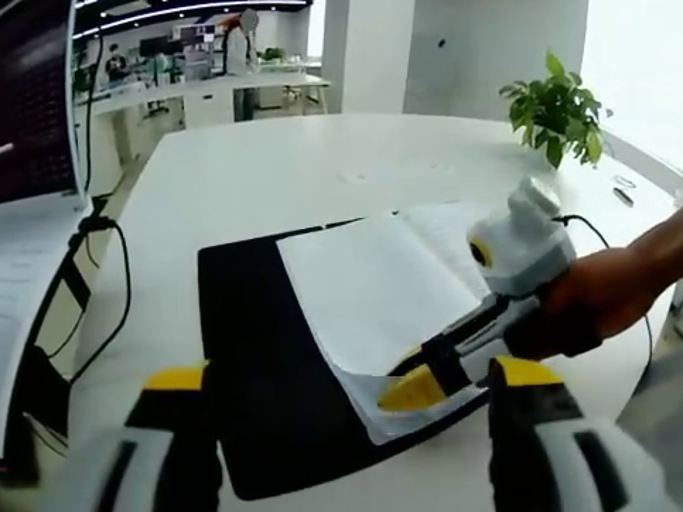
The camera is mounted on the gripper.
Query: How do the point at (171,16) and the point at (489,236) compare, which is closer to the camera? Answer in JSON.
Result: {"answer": "point at (489,236)"}
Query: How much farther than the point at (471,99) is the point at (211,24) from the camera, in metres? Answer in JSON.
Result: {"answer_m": 0.80}
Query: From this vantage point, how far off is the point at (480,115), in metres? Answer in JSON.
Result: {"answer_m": 2.58}
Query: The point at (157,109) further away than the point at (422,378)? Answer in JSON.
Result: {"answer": true}
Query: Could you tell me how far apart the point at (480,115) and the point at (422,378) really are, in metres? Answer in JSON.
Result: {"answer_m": 3.14}
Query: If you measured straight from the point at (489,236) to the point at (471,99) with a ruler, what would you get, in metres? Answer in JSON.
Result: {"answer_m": 3.16}
